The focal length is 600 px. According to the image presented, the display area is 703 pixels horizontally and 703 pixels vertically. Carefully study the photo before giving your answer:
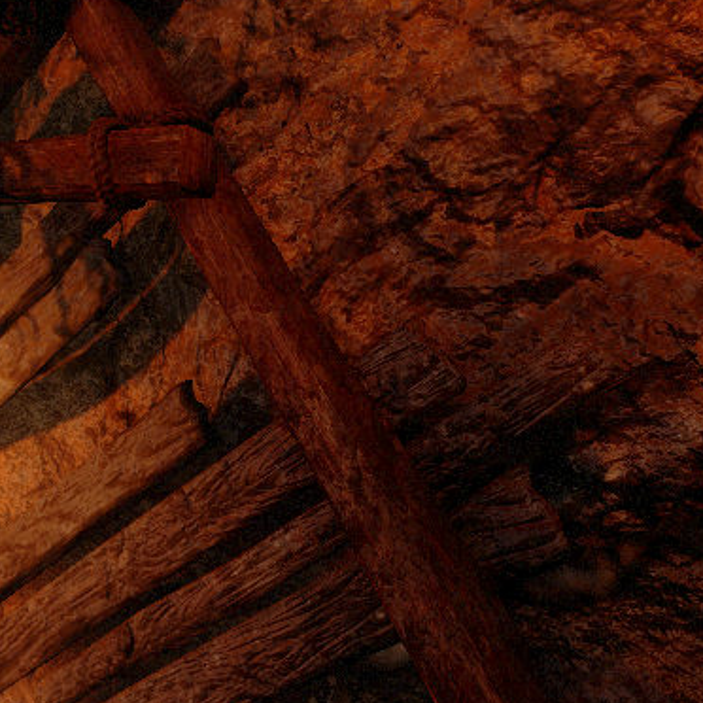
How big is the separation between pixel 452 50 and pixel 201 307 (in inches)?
54.1

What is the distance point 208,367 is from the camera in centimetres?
243

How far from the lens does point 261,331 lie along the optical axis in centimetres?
171

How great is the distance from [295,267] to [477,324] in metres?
0.69

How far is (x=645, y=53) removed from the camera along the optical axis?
177 cm

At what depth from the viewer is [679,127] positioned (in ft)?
5.73

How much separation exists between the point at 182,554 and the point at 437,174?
1597mm

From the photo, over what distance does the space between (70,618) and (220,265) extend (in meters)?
1.64

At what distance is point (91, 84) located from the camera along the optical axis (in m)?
2.80

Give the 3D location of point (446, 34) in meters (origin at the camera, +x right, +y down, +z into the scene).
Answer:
(0.33, -1.11, 2.05)

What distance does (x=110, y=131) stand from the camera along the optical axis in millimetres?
1730

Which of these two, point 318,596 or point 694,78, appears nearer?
point 694,78

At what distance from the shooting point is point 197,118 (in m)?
1.86

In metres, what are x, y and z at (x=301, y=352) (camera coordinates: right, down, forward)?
(-0.15, 0.00, 1.68)

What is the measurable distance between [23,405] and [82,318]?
2.91 feet

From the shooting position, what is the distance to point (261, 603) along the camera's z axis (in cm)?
250

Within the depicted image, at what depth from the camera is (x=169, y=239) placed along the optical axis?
2.65 metres

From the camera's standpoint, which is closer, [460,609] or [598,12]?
[460,609]

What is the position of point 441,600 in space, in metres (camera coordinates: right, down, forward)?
(0.20, 0.58, 1.55)

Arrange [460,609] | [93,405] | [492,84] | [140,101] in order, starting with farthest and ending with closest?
[93,405]
[492,84]
[140,101]
[460,609]

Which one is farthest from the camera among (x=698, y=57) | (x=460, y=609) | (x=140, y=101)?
(x=140, y=101)

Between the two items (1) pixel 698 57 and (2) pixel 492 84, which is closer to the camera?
(1) pixel 698 57

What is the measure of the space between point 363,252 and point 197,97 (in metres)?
0.83
